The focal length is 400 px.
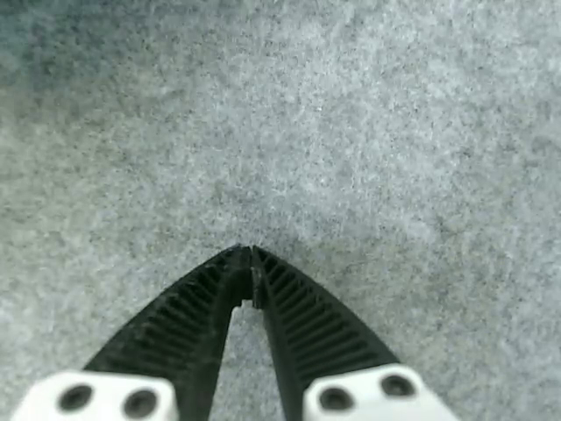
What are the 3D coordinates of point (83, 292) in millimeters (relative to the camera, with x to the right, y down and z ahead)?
(-74, 33, 154)

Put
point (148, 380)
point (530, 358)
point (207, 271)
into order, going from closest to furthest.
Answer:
point (148, 380)
point (207, 271)
point (530, 358)

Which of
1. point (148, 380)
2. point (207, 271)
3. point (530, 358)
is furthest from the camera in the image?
point (530, 358)

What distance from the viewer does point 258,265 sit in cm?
12.3

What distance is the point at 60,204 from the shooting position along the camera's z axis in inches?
6.12

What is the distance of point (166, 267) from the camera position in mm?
154

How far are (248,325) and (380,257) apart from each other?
5.7 cm

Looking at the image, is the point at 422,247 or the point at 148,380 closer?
the point at 148,380

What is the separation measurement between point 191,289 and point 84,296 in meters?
0.07

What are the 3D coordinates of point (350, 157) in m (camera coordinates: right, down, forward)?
(0.029, -0.019, 0.154)

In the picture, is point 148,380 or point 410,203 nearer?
point 148,380

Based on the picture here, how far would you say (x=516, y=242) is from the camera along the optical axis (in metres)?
0.15

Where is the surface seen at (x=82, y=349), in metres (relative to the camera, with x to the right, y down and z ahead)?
(-0.074, 0.054, 0.153)

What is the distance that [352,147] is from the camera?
0.506 ft

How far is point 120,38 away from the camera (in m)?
0.16

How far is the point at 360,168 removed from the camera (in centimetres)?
15.4

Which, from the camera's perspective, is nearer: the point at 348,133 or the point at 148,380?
the point at 148,380

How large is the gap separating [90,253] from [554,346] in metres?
0.18

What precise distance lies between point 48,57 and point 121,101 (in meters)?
0.03

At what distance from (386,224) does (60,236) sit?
0.13 m

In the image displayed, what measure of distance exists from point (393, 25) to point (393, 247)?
0.283ft

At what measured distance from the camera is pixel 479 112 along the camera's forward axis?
153mm

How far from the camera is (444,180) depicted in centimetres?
15.2
